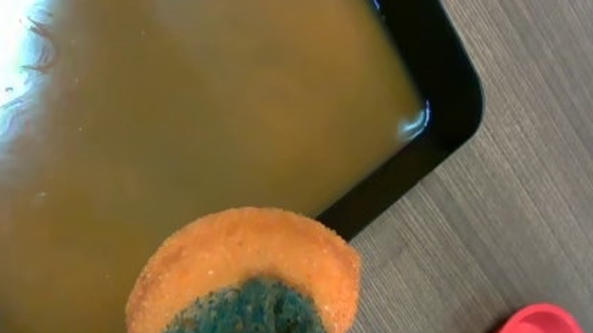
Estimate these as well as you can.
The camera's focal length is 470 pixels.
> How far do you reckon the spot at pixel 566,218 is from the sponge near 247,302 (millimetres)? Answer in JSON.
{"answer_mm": 336}
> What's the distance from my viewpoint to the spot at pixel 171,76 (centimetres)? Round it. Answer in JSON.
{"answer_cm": 22}
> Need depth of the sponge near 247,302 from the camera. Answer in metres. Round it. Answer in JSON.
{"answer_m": 0.07}
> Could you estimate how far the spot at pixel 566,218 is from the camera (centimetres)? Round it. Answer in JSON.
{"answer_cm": 34}
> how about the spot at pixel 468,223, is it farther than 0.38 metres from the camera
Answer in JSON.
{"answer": false}
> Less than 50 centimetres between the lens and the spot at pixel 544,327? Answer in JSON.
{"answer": true}
